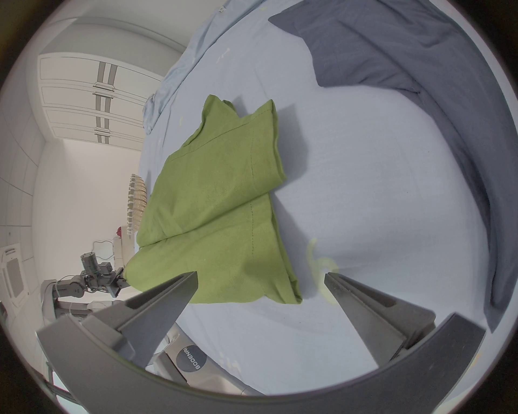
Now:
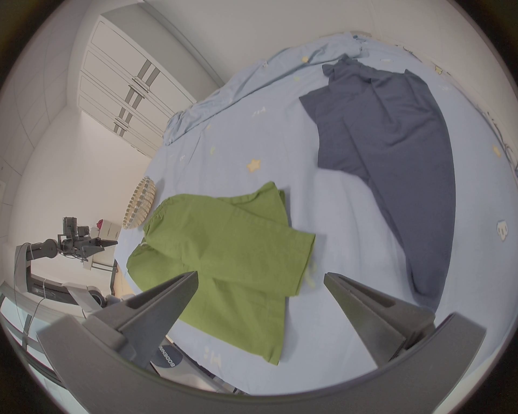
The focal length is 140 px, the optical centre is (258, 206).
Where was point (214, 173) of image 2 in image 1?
hidden
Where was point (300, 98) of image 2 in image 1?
[270, 19]
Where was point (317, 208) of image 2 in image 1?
[335, 160]
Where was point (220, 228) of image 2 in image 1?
[191, 221]
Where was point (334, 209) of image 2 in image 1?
[370, 156]
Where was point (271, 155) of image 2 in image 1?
[243, 95]
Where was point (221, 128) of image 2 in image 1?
[188, 92]
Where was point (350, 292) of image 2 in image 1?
on the gripper
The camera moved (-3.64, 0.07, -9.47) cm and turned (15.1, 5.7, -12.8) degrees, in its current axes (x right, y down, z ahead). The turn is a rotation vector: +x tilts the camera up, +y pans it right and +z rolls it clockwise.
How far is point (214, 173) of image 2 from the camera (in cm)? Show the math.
Same point in image 1: hidden, so can't triangulate
Depth by eye ≈ 36.8 cm
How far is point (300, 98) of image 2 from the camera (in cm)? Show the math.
Same point in image 1: (270, 19)
Lens distortion: too large to triangulate
Depth by eye ≈ 32.0 cm
